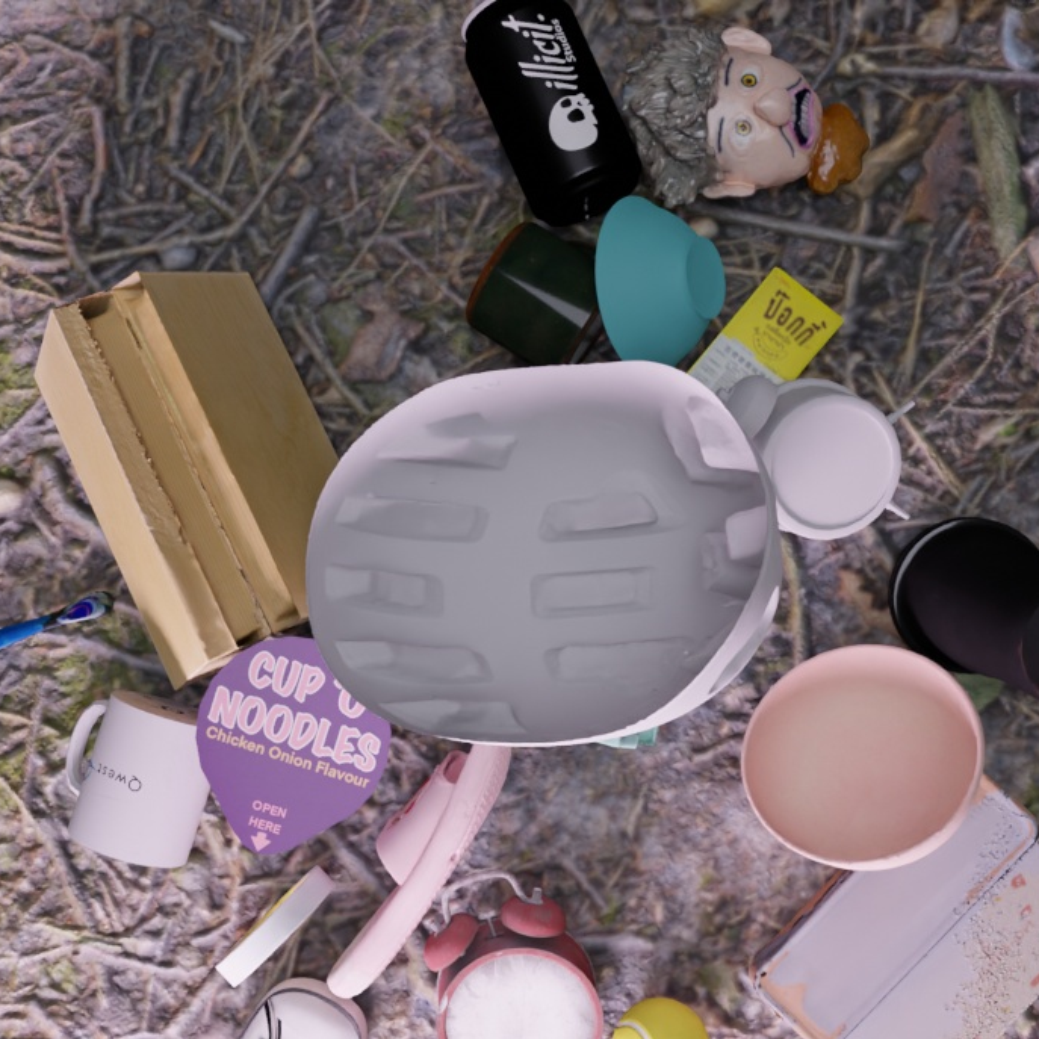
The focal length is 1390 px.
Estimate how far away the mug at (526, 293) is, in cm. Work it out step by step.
Endpoints: (532, 222), (532, 365)
Actual size ~ 9.8 cm
Apparent size = 365 - 222 = 143 px
Distance = focal length * actual size / apparent size = 1390 * 9.8 / 143 = 95.3 cm
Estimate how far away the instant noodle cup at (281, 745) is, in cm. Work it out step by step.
Endpoints: (219, 670), (349, 816)
Actual size ~ 12.9 cm
Apparent size = sqrt((349 - 219)**2 + (816 - 670)**2) = 195 px
Distance = focal length * actual size / apparent size = 1390 * 12.9 / 195 = 92.0 cm
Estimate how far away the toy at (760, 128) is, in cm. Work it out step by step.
Endpoints: (627, 122), (859, 124)
Actual size ~ 15.7 cm
Apparent size = sqrt((859 - 627)**2 + (124 - 122)**2) = 232 px
Distance = focal length * actual size / apparent size = 1390 * 15.7 / 232 = 94.1 cm
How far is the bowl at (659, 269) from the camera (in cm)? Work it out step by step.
Endpoints: (644, 198), (645, 360)
Actual size ~ 10.7 cm
Apparent size = sqrt((645 - 644)**2 + (360 - 198)**2) = 162 px
Distance = focal length * actual size / apparent size = 1390 * 10.7 / 162 = 91.8 cm
